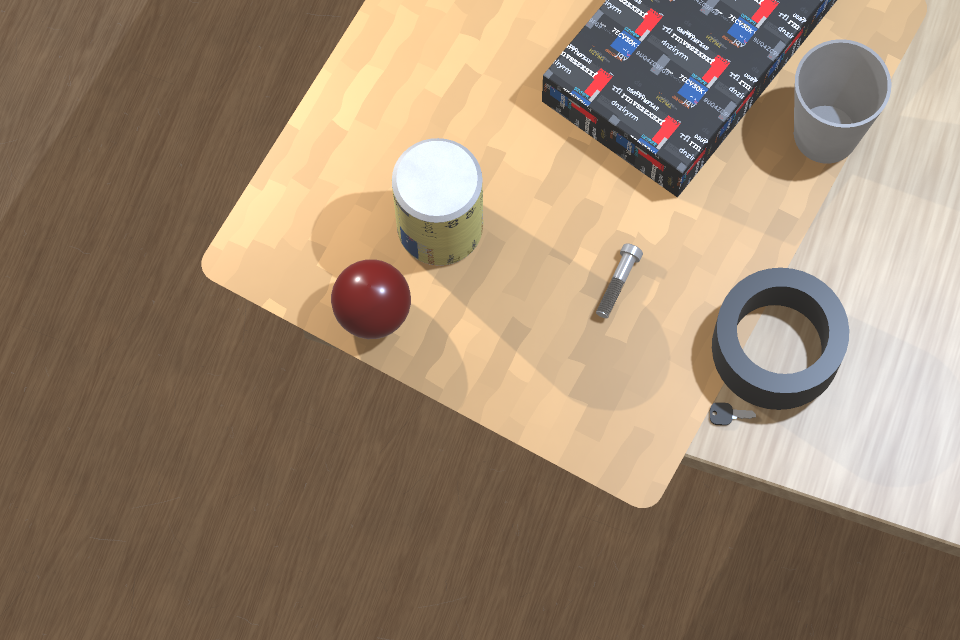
Measured from the camera, the can at column 438, row 201 is 6.1 ft away.
A straight line from the ball at column 371, row 299 to the key at column 727, row 414 would be 1.0 ft long.
The distance between the lens and the key at column 727, row 414 is 6.3 ft.
Pixel column 717, row 25 has a depth from the camera of 6.5 ft.
Relative to the camera, pixel column 400, row 293 sits at a depth of 6.2 ft.
Looking through the camera, the cup at column 837, row 97 is about 6.5 ft away.
